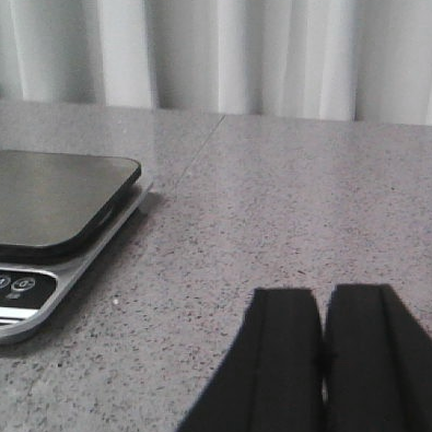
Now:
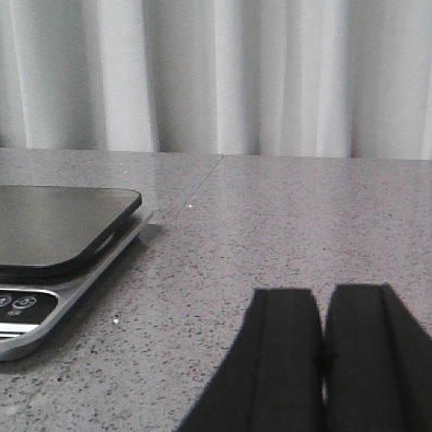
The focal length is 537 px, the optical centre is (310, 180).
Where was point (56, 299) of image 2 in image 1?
[55, 281]
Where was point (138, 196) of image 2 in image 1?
[137, 167]
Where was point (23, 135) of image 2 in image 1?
[19, 84]
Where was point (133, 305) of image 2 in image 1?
[133, 284]
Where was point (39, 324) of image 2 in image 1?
[39, 309]
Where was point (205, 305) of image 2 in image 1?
[204, 286]
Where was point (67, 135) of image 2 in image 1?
[64, 85]
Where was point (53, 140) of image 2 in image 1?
[50, 91]
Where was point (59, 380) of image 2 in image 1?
[60, 365]
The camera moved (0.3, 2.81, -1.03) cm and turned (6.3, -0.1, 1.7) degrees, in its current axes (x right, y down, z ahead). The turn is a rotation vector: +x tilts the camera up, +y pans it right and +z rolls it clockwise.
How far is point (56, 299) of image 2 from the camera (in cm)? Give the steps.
Match in image 1: (55, 281)
Lens distortion: small
With the camera's turn undone = (55, 281) rotated by (-6.3, 0.1, -1.7) degrees = (53, 351)
Shift in y = 351 - 299 = 52 px
Pixels from centre = 351 - 180 = 171 px
Depth = (focal length * move down - pixels from centre * move ahead) / shift = (537 * 2.81 - 171 * (-1.03)) / 52 = (1508.97 - (-176.13)) / 52 = 1685.1 / 52 = 32.4 cm
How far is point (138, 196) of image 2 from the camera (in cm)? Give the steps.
Match in image 1: (137, 167)
Lens distortion: small
With the camera's turn undone = (137, 167) rotated by (-6.3, 0.1, -1.7) degrees = (138, 231)
Shift in y = 231 - 196 = 35 px
Pixels from centre = 231 - 180 = 51 px
Depth = (focal length * move down - pixels from centre * move ahead) / shift = (537 * 2.81 - 51 * (-1.03)) / 35 = (1508.97 - (-52.53)) / 35 = 1561.5 / 35 = 44.6 cm
